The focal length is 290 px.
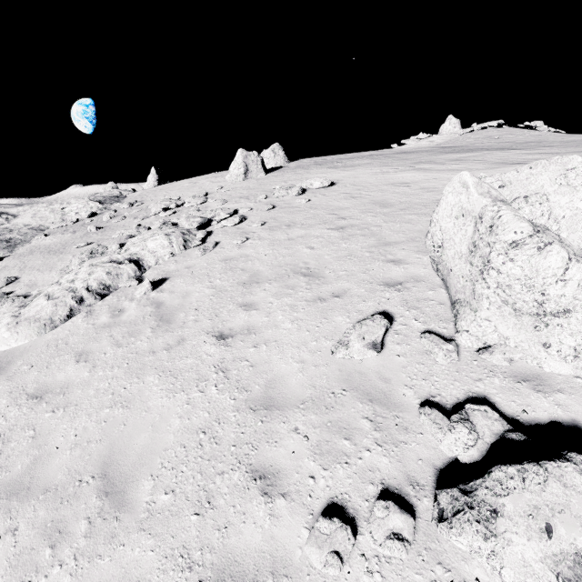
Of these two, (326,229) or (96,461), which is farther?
(326,229)

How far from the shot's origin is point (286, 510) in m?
3.70

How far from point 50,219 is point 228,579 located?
27.3 metres

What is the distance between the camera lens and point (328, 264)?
28.3ft

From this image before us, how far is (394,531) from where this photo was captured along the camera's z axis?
325 cm

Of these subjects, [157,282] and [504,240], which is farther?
[157,282]

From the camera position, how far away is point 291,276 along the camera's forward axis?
840 cm

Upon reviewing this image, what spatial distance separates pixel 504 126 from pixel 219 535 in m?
55.5

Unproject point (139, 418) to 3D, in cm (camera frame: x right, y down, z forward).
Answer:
(-276, 233, 530)

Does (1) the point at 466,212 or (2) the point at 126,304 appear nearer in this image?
(1) the point at 466,212

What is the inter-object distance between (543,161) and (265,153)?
84.6 ft

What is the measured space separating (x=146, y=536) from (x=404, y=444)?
3614 millimetres

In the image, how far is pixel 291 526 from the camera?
11.7 feet

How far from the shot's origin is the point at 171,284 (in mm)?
9516

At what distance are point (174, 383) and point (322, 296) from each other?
3.84m

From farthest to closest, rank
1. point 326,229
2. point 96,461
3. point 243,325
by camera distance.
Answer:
point 326,229, point 243,325, point 96,461

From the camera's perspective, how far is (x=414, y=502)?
3.51m

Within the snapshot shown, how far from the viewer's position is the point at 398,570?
10.1ft

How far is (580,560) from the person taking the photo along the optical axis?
8.82 ft

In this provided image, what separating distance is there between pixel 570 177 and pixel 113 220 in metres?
21.6

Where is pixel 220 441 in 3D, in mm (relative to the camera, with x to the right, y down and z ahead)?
(-1123, 2398, 4637)

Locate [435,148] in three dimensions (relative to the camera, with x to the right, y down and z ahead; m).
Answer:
(12.10, -11.95, 24.44)

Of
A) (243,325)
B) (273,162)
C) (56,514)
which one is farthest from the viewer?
(273,162)
